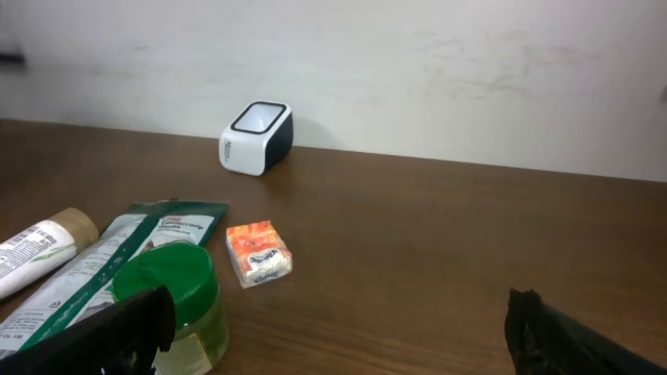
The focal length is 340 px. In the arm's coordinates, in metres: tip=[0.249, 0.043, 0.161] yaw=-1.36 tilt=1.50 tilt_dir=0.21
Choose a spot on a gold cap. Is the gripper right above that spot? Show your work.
Gold cap: at (70, 218)
Going straight down, the gripper lands: below the picture
Gap right in the picture ≈ -0.280 m
Gap up in the picture ≈ 0.230 m
Picture right, in the arm's axes = (cos(yaw), sin(yaw)) = (cos(-1.36), sin(-1.36)) = (0.209, -0.978)
Picture up, in the arm's axes = (-sin(yaw), cos(yaw)) = (0.978, 0.209)
Move = gap right · picture right + gap up · picture up = -0.280 · (0.209, -0.978) + 0.230 · (0.978, 0.209) = (0.166, 0.322) m
Target = tip + move = (0.249, 0.043) + (0.166, 0.322) = (0.415, 0.365) m
Length of the move = √(0.166² + 0.322²) = 0.362 m
Lined up (within 0.02 m)? 0.362 ≥ 0.02, so no
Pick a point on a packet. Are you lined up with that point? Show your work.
Packet: at (261, 254)
Going straight down, the gripper lands: below the picture
Gap right in the picture ≈ -0.071 m
Gap up in the picture ≈ 0.197 m
Picture right, in the arm's axes = (cos(yaw), sin(yaw)) = (cos(-1.36), sin(-1.36)) = (0.209, -0.978)
Picture up, in the arm's axes = (-sin(yaw), cos(yaw)) = (0.978, 0.209)
Move = gap right · picture right + gap up · picture up = -0.071 · (0.209, -0.978) + 0.197 · (0.978, 0.209) = (0.178, 0.111) m
Target = tip + move = (0.249, 0.043) + (0.178, 0.111) = (0.427, 0.154) m
Length of the move = √(0.178² + 0.111²) = 0.210 m
Lined up (within 0.02 m)? 0.210 ≥ 0.02, so no
